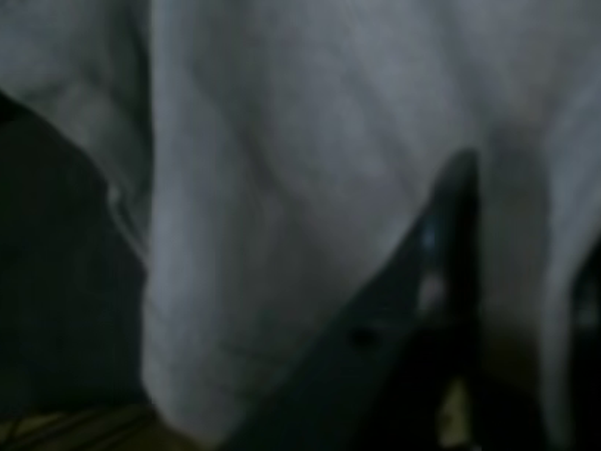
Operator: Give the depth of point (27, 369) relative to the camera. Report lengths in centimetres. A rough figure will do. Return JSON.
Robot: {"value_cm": 28}
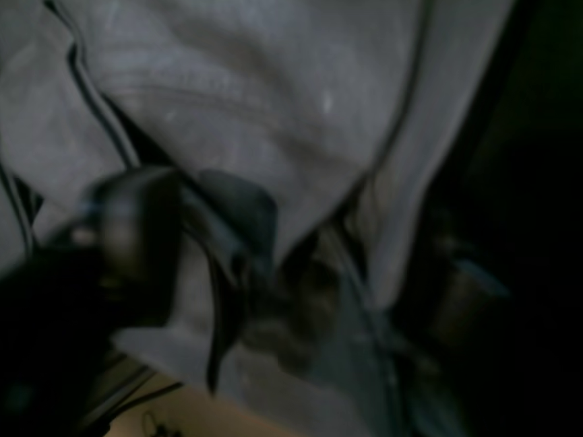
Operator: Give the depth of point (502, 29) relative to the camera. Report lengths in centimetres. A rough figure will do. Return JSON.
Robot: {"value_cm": 7}
